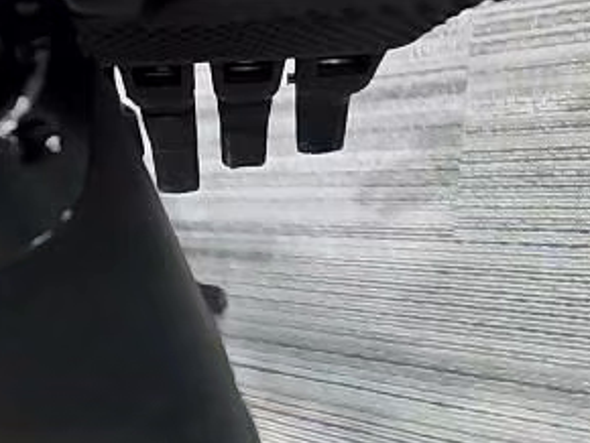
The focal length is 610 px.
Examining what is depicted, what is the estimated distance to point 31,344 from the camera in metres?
0.061

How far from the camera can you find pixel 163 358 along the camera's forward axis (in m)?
0.069

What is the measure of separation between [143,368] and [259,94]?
79 millimetres

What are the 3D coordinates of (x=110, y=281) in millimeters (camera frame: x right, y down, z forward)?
(-19, 6, 63)

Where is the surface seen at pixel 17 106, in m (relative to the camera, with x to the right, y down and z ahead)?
(-0.025, -0.011, 0.053)

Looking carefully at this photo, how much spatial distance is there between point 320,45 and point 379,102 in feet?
1.631

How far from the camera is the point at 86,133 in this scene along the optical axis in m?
0.058

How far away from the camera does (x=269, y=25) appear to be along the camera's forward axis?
6.4 cm

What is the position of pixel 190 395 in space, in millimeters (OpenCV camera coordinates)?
(-12, 21, 73)

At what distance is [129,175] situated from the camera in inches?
2.51

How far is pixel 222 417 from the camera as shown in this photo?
78 millimetres

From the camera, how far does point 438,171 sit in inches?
20.69

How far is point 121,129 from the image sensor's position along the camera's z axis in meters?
0.063

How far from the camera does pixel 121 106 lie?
6.5cm
